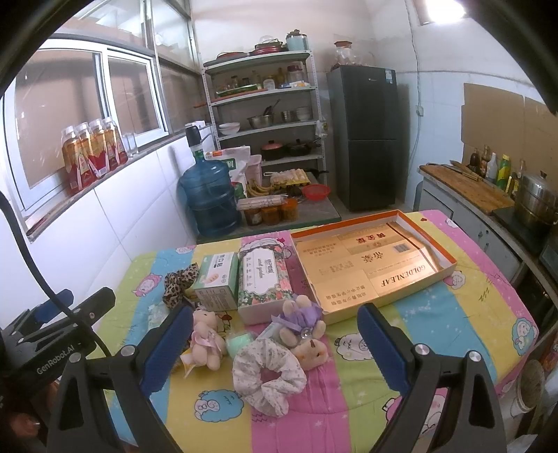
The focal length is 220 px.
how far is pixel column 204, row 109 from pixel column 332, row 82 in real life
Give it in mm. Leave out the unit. 1319
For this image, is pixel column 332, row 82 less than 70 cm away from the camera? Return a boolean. False
